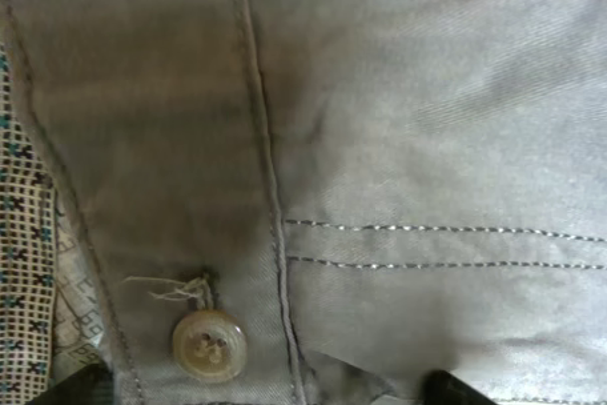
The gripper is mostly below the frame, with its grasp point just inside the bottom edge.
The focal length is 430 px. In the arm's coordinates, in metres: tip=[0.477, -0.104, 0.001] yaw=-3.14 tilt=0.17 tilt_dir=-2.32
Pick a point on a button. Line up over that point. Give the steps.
Button: pixel (210, 348)
Where the gripper would land: (266, 387)
Offset right in the picture ≈ -0.012 m
Offset up in the picture ≈ 0.011 m
Picture right, in the arm's axes = (cos(yaw), sin(yaw)) = (cos(-3.14), sin(-3.14)) = (-1.000, -0.002)
Picture up, in the arm's axes = (-sin(yaw), cos(yaw)) = (0.002, -1.000)
Move = offset right × picture right + offset up × picture up = -0.012 × (-1.000, -0.002) + 0.011 × (0.002, -1.000) = (0.012, -0.011) m
New position = tip + move = (0.477, -0.104) + (0.012, -0.011) = (0.489, -0.115) m
Length of the move = √(0.012² + (-0.011)²) = 0.016 m
Lined up to begin with (within 0.02 m)? 0.016 < 0.02, so yes
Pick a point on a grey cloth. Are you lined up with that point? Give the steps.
Grey cloth: pixel (404, 156)
Where the gripper would land: (266, 387)
Offset right in the picture ≈ 0.028 m
Offset up in the picture ≈ 0.050 m
Picture right, in the arm's axes = (cos(yaw), sin(yaw)) = (cos(-3.14), sin(-3.14)) = (-1.000, -0.002)
Picture up, in the arm's axes = (-sin(yaw), cos(yaw)) = (0.002, -1.000)
Move = offset right × picture right + offset up × picture up = 0.028 × (-1.000, -0.002) + 0.050 × (0.002, -1.000) = (-0.028, -0.050) m
New position = tip + move = (0.477, -0.104) + (-0.028, -0.050) = (0.449, -0.154) m
Length of the move = √((-0.028)² + (-0.050)²) = 0.057 m
Lined up (within 0.02 m)? 0.057 ≥ 0.02, so no
